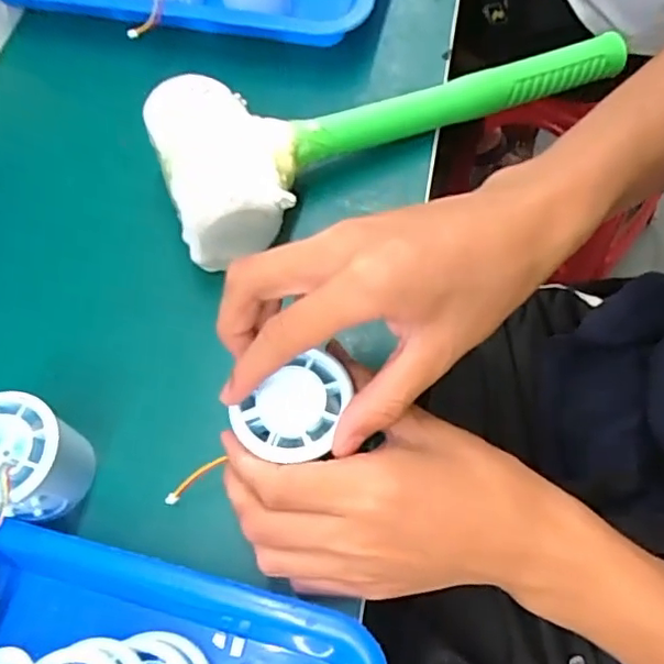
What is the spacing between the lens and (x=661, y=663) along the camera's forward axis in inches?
10.68

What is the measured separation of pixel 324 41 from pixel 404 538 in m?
0.36

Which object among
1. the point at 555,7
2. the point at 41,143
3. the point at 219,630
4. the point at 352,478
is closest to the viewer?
the point at 352,478

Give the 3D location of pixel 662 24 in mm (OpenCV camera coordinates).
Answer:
(360, -335, 664)

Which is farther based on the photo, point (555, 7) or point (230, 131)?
point (555, 7)

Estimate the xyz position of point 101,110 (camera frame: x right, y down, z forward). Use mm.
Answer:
(-174, -167, 460)

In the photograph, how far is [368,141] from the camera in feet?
1.30

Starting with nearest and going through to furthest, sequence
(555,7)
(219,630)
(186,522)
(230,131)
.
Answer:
(219,630) → (186,522) → (230,131) → (555,7)

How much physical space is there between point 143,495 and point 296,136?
22.9cm

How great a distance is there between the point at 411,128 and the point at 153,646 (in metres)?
0.33

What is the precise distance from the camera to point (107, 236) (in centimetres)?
40.4

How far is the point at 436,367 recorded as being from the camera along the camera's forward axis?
262mm

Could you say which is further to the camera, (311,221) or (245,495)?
(311,221)

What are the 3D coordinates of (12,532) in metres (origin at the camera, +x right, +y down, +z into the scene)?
(-0.151, 0.095, 0.288)

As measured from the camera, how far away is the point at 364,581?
0.27m

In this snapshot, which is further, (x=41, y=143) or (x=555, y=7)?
(x=555, y=7)

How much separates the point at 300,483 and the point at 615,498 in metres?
0.25

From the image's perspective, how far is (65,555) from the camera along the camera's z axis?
28.2 cm

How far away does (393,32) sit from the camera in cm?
47.0

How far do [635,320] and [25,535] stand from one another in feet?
1.39

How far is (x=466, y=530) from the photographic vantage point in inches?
10.21

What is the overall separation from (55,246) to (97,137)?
0.294ft

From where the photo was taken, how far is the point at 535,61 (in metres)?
0.42
